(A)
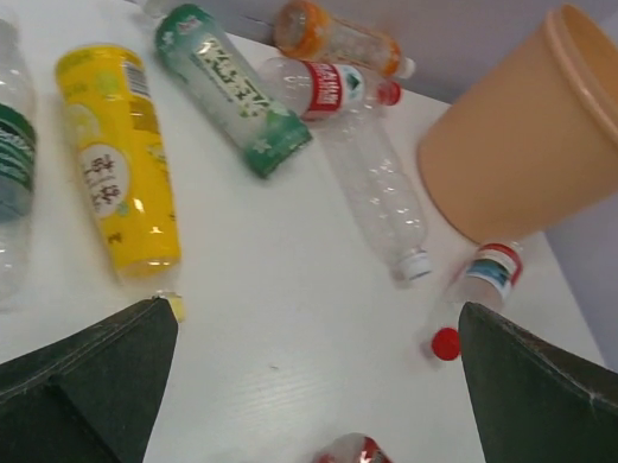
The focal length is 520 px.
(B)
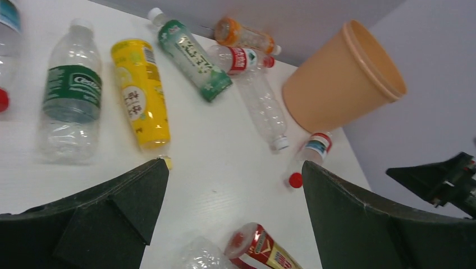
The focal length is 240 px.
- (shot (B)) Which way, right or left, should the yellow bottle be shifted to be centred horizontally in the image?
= right
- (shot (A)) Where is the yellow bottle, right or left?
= left
